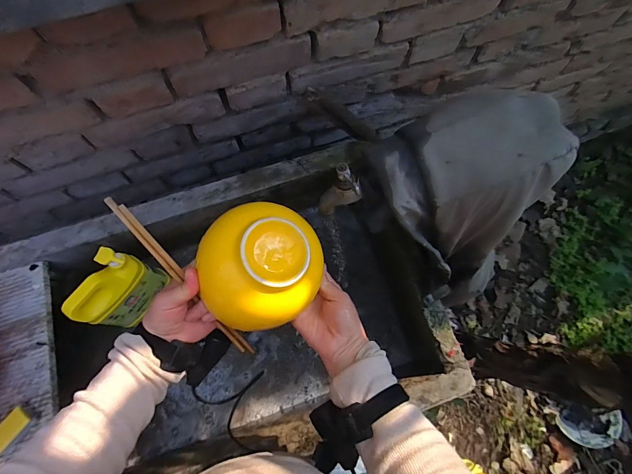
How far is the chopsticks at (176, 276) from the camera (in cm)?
39.2
